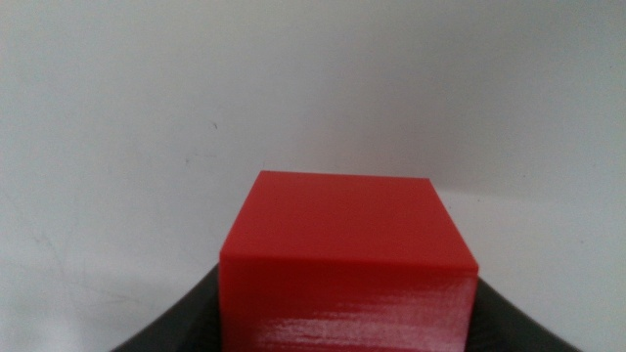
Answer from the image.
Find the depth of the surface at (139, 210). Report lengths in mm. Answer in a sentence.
The depth is 194 millimeters.
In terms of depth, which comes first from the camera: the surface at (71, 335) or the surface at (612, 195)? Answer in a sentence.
The surface at (612, 195) is closer.
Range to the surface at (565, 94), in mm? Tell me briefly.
Approximately 163 millimeters.
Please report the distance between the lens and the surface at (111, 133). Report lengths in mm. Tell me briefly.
186 millimeters, roughly.
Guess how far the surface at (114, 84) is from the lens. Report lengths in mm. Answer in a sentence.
It's about 182 millimeters away.
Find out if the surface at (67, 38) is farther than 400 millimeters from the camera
No
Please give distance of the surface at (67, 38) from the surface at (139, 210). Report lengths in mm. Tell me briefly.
Somewhere around 76 millimeters.
